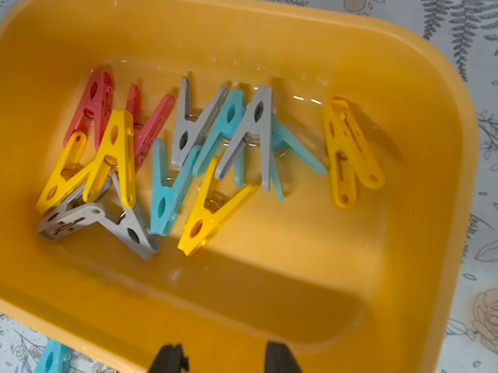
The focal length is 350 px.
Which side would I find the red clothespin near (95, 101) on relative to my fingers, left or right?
left

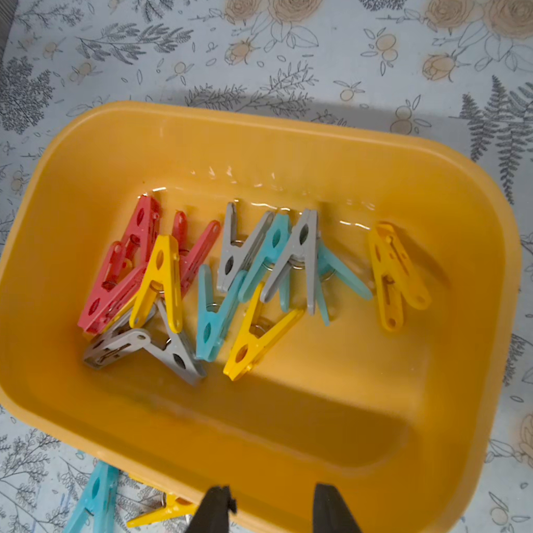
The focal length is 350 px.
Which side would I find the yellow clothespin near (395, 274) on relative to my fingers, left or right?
right

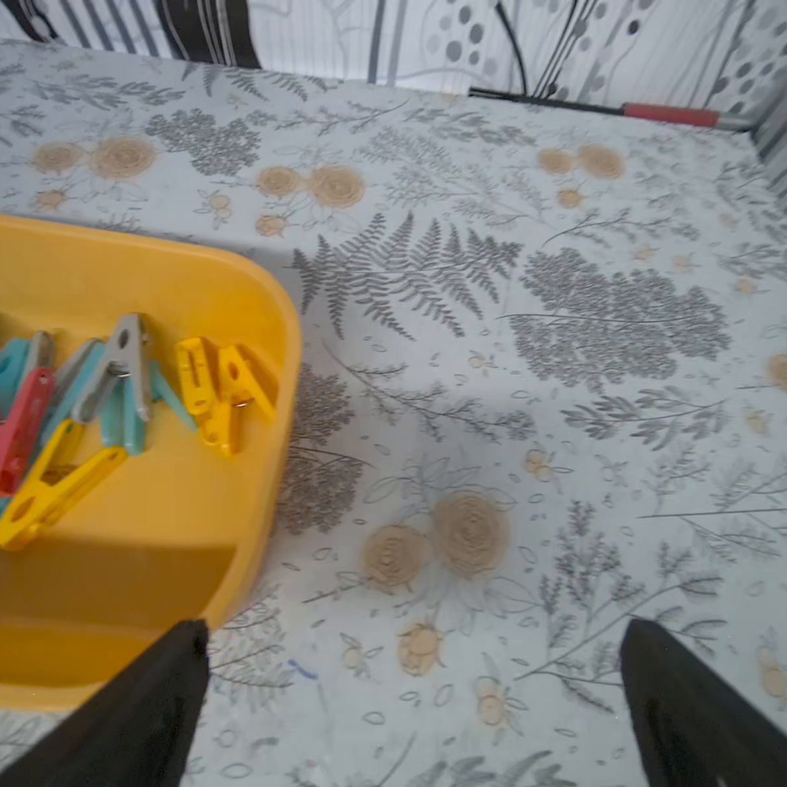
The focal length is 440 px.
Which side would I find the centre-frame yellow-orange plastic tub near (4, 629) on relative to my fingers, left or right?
left

